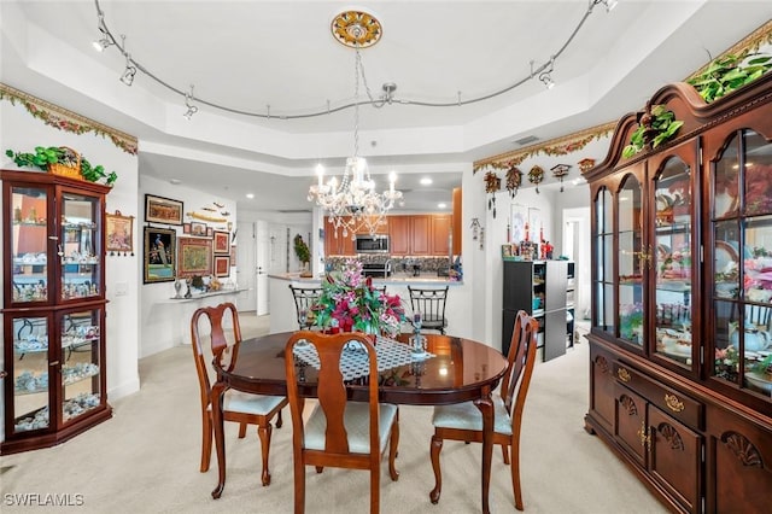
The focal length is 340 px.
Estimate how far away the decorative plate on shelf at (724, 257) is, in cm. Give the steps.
Edge pixels: (726, 241), (726, 273)
True size ≈ 14.6 cm
Size in the image = 273 - 241 = 32 px
Distance from the camera = focal length * true size / size in the image = 340 * 14.6 / 32 = 155.1 cm
